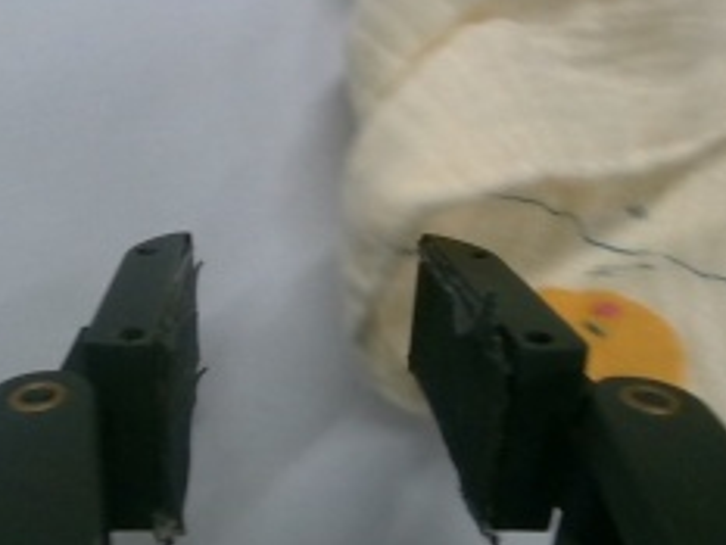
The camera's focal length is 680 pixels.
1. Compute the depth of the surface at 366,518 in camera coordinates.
11.4 cm
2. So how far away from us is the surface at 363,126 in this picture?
13.1 cm
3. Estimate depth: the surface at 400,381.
11.8 cm
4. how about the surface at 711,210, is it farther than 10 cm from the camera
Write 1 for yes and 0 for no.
1
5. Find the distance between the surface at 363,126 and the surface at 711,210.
7.3 cm
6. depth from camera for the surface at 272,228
13.5 cm
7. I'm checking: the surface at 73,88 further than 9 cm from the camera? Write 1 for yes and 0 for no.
1
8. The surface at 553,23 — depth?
15.2 cm
